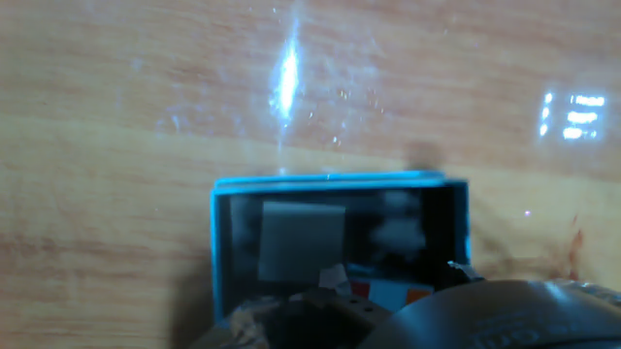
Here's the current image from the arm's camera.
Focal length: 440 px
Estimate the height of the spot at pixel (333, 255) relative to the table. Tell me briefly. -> Its height is 5.8 centimeters.
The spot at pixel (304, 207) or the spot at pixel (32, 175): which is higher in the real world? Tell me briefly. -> It's the spot at pixel (304, 207).
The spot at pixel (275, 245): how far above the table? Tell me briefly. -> It's 5.8 centimeters up.
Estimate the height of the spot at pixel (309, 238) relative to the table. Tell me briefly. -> It's 5.8 centimeters up.
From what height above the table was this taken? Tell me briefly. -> It's 31.5 centimeters up.
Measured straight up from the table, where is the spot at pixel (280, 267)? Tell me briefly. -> Its height is 5.8 centimeters.
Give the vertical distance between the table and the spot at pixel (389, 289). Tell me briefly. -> Its height is 6.5 centimeters.
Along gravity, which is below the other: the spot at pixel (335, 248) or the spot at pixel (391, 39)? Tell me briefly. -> It's the spot at pixel (391, 39).
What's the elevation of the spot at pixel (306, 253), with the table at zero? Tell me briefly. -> It's 5.8 centimeters up.
